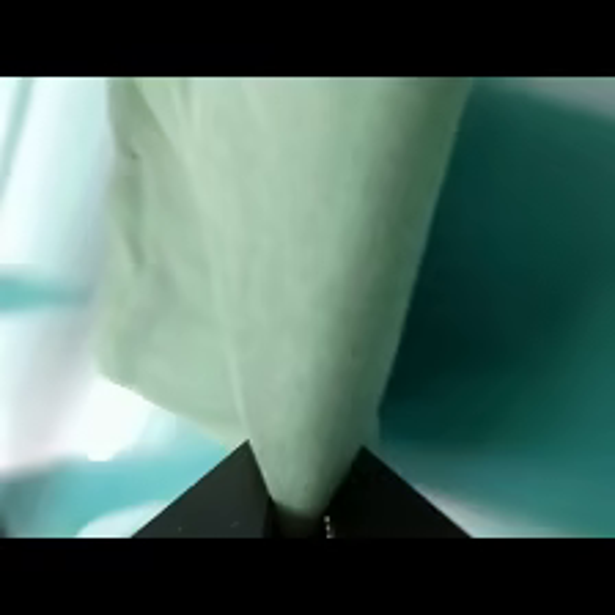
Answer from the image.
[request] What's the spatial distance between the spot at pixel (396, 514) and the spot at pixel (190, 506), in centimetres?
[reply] 3.7 cm.
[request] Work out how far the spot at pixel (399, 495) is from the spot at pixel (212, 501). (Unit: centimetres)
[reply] 3.5 cm.
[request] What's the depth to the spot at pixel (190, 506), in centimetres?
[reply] 11.6 cm.
